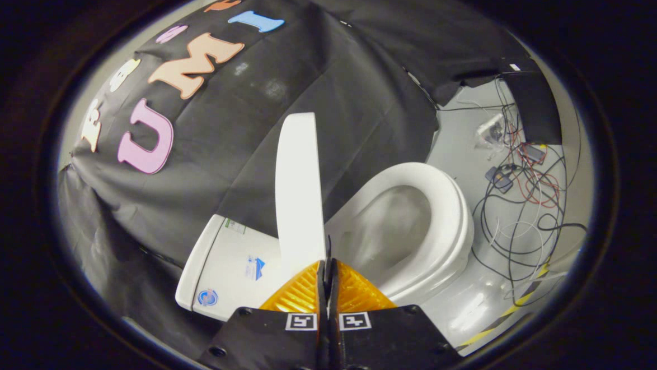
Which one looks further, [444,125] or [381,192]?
[444,125]

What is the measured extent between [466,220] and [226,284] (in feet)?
1.617

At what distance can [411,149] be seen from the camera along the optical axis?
87.1 cm

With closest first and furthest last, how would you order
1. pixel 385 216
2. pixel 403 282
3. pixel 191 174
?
pixel 403 282 < pixel 385 216 < pixel 191 174

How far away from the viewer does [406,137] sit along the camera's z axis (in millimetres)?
850

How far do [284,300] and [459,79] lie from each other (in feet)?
5.310

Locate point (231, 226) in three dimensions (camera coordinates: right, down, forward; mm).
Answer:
(-298, 141, 493)

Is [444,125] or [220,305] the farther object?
[444,125]

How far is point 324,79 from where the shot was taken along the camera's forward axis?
2.271 feet

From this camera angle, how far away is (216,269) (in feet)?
1.052

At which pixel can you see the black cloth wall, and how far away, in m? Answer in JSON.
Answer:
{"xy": [304, 95], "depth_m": 0.682}

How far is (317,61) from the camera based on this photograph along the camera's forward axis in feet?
2.151

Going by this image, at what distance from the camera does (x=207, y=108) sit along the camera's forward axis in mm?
547

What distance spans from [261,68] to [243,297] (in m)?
0.889

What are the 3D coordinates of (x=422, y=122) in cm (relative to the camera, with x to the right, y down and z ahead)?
(51.4, -40.1, 86.6)

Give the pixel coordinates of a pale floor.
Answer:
(472,313)

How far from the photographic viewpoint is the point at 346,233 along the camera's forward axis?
48.6 cm

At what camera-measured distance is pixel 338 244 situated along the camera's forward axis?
47.3 cm

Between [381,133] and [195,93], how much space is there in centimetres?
86.2
